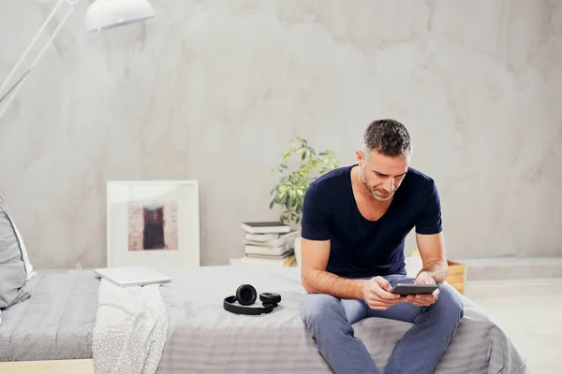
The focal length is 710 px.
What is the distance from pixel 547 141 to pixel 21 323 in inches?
140

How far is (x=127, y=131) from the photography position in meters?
4.07

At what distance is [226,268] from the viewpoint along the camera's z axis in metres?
3.22

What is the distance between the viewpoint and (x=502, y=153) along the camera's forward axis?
181 inches

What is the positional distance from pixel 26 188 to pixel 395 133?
245cm

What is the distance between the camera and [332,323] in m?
2.25

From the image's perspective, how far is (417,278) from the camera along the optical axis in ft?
7.73

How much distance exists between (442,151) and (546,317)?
1.18 m

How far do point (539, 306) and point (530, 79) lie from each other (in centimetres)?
146

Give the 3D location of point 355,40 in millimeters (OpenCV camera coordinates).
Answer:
(449, -883, 4289)

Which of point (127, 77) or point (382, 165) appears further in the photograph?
point (127, 77)

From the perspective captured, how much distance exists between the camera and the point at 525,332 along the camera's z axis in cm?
364

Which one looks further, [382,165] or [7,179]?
[7,179]

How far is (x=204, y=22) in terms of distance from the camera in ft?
13.4

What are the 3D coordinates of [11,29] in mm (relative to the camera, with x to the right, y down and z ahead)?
(-1471, -862, 3891)

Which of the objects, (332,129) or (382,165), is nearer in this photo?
(382,165)

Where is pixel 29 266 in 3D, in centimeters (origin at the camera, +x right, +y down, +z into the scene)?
(-106, 33, 301)

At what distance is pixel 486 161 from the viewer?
4570 mm

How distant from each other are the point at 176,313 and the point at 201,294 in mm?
278

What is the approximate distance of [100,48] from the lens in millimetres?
4004

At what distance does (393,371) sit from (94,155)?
7.93 ft
